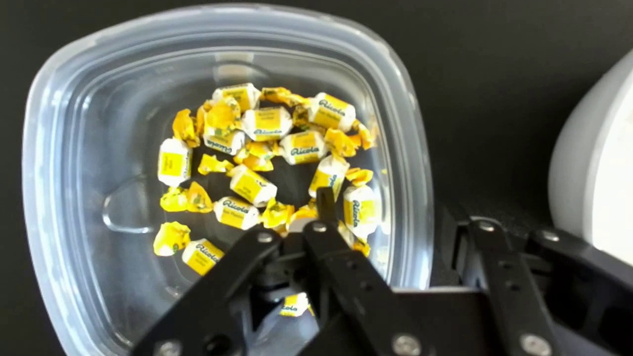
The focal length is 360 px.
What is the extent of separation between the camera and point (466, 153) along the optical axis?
19.0cm

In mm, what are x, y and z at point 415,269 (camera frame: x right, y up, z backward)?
(46, -43, -171)

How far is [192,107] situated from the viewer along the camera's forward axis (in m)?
0.189

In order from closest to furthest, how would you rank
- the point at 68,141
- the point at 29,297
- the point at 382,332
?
1. the point at 382,332
2. the point at 68,141
3. the point at 29,297

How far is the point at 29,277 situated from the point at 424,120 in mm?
248

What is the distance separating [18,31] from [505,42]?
0.859 feet

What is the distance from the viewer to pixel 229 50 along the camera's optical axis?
17.3 centimetres

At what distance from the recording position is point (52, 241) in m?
0.153

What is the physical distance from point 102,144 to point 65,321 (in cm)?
8.0

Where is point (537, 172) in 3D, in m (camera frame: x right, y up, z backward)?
(0.113, 0.003, -0.188)

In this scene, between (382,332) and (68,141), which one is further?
(68,141)

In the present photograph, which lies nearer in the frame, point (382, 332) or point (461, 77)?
point (382, 332)

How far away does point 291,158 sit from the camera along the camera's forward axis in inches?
7.16

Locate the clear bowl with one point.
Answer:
(54, 163)

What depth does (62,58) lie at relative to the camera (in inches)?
5.94

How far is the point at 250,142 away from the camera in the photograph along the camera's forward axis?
0.183 meters

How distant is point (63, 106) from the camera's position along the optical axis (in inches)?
6.00

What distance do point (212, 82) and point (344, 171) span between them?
8.1 centimetres
